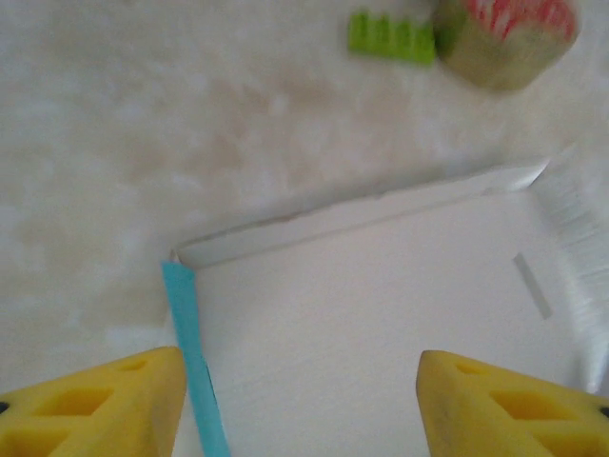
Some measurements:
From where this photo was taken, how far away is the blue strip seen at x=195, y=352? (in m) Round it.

0.17 m

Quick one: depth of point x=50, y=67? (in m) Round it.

0.22 m

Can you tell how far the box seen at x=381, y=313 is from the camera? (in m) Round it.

0.20 m

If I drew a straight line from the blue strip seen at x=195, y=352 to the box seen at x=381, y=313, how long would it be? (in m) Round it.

0.10 m

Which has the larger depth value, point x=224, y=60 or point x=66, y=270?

point x=224, y=60

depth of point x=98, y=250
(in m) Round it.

0.19 m

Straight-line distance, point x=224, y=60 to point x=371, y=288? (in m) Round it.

0.17 m

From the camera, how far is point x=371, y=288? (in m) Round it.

0.21 m

